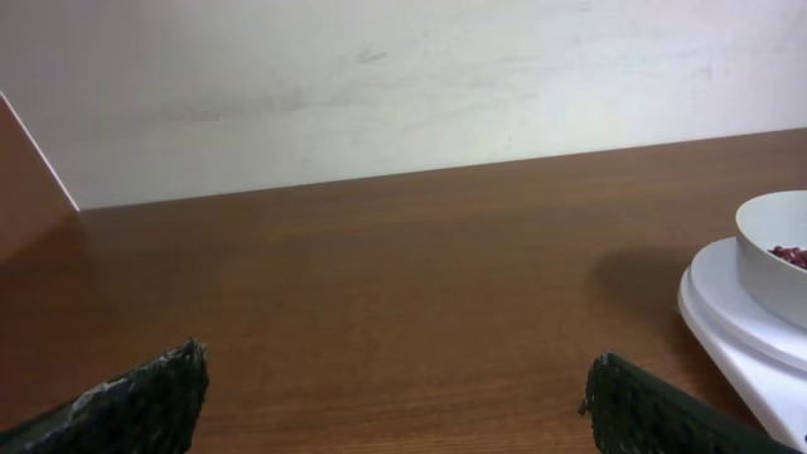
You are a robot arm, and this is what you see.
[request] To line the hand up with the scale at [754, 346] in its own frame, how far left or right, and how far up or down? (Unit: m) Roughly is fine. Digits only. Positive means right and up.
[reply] 0.22, -0.10
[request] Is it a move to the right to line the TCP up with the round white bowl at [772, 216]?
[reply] yes
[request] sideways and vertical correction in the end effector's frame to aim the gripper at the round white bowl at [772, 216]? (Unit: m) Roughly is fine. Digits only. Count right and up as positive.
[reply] 0.27, -0.05
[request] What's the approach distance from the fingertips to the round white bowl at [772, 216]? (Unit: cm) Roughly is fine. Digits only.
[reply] 20
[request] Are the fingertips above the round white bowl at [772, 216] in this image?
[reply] no
